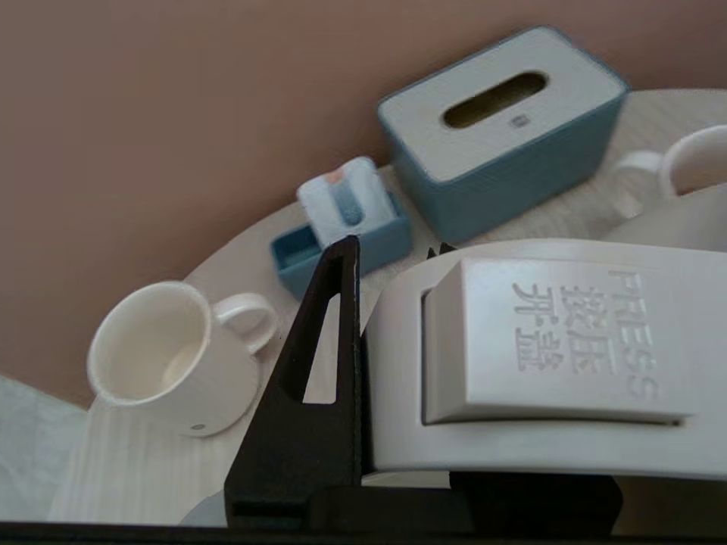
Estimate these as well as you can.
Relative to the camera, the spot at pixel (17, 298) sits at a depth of 0.512 m.
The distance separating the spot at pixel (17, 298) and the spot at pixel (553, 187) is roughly 0.551 m.
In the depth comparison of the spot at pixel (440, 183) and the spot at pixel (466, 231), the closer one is the spot at pixel (440, 183).
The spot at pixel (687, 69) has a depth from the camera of 0.564 m.
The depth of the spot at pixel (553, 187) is 0.439 m.
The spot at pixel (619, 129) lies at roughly 0.485 m from the camera.
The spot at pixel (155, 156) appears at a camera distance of 0.428 m.
